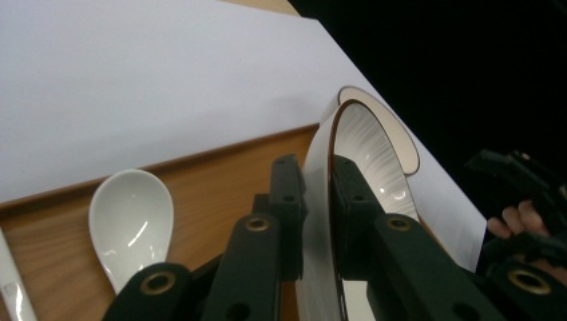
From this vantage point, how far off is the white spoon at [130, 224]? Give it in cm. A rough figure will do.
16 cm.
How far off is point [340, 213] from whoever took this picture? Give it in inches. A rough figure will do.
3 in.
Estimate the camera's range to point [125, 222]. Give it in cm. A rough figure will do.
16 cm.
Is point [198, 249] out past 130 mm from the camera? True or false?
True.
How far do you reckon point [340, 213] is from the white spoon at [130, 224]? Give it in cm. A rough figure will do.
13 cm.
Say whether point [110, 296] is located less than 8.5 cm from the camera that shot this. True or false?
False.
